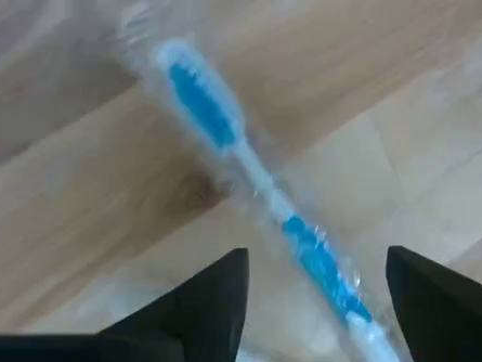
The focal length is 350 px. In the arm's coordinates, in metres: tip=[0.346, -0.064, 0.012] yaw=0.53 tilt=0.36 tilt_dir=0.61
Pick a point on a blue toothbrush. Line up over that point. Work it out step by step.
Blue toothbrush: at (314, 257)
Spot straight below the gripper: (297, 233)
Offset right in the picture ~ 0.007 m
Offset up in the picture ~ -0.011 m
Picture right, in the arm's axes = (cos(yaw), sin(yaw)) = (cos(0.53), sin(0.53)) = (0.863, 0.506)
Picture up, in the arm's axes = (-sin(yaw), cos(yaw)) = (-0.506, 0.863)
Move = offset right * picture right + offset up * picture up = 0.007 * (0.863, 0.506) + (-0.011) * (-0.506, 0.863) = (0.012, -0.006) m
New position = tip + move = (0.346, -0.064) + (0.012, -0.006) = (0.358, -0.070) m
Length of the move = sqrt(0.012**2 + (-0.006)**2) = 0.013 m
Lined up before moving (within 0.02 m)? 0.013 < 0.02, so yes
